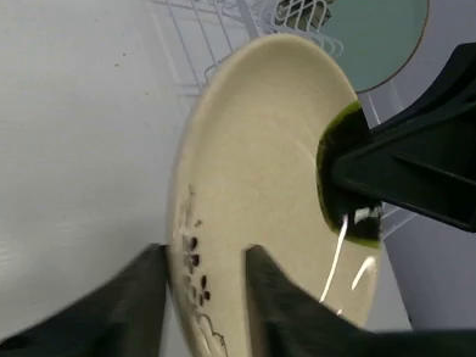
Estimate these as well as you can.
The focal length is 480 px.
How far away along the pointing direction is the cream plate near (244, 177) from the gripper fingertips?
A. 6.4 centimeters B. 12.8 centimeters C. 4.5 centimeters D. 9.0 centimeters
C. 4.5 centimeters
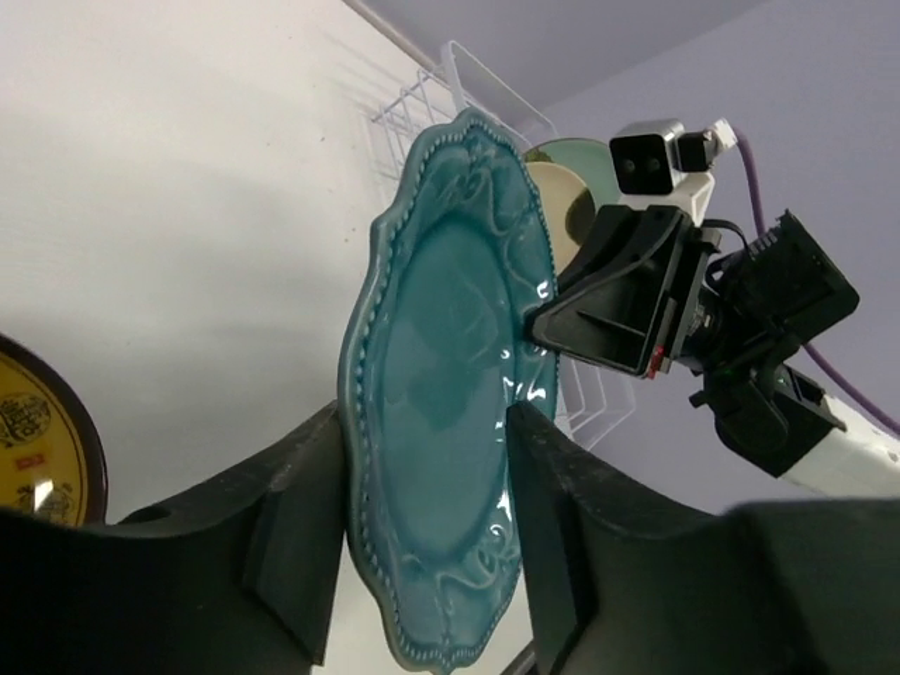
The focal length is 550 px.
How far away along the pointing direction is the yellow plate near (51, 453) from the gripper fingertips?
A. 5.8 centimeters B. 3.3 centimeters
B. 3.3 centimeters
